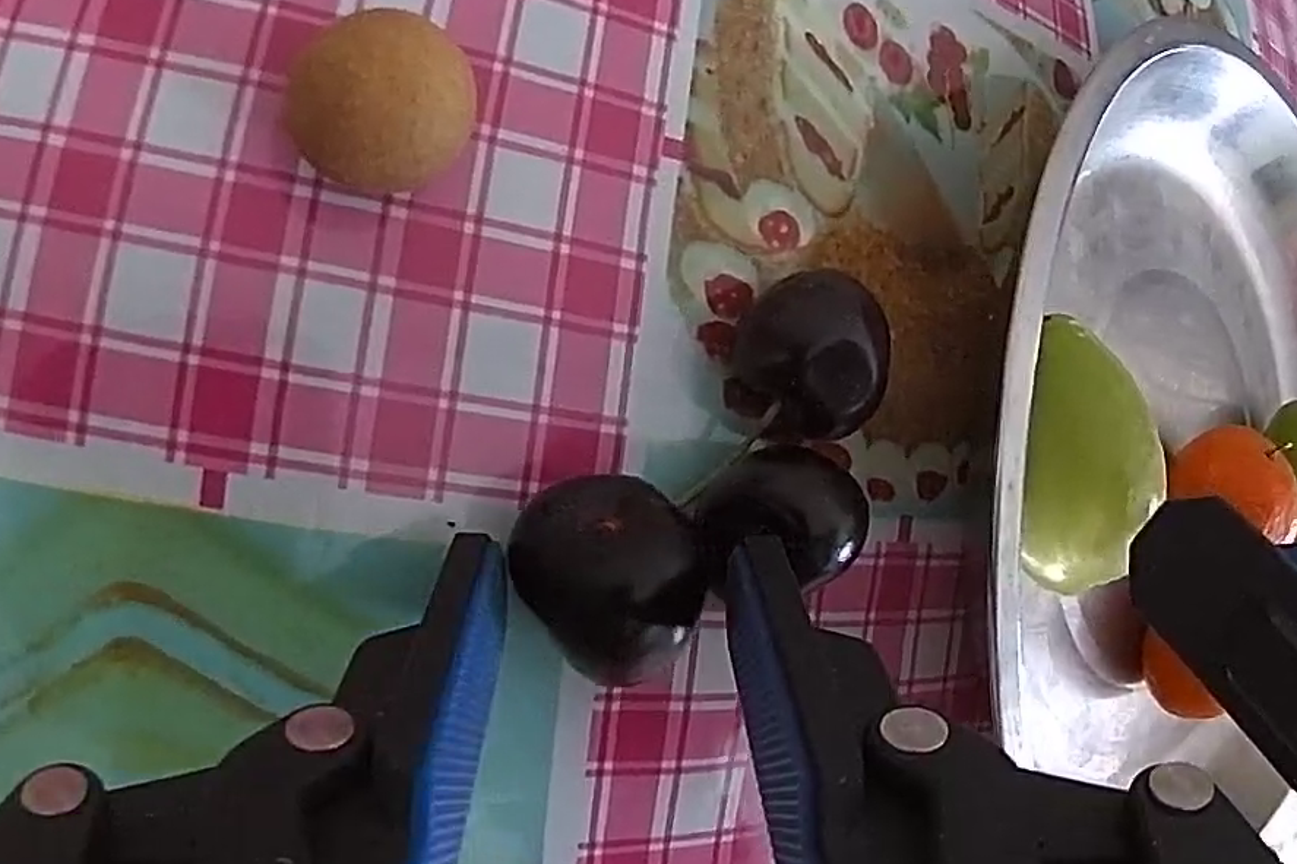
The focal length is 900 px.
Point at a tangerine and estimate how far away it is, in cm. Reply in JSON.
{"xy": [1233, 465], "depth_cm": 18.2}
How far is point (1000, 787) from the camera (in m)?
0.068
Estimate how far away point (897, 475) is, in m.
0.166
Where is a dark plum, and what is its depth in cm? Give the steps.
Location: (810, 345)
Opposite edges: (769, 289), (861, 424)
Apparent span = sqrt((861 - 769)^2 + (424 - 289)^2) = 163 px
Actual span: about 2.7 cm
Depth = focal length * actual span / apparent span = 900 * 2.7 / 163 = 14.9 cm
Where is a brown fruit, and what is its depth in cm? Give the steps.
Location: (379, 88)
Opposite edges: (316, 166), (446, 36)
Apparent span = sqrt((446 - 316)^2 + (166 - 36)^2) = 184 px
Actual span: about 2.4 cm
Depth = focal length * actual span / apparent span = 900 * 2.4 / 184 = 11.7 cm
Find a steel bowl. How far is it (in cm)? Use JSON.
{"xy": [1192, 227], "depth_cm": 22.4}
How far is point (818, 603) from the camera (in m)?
0.155
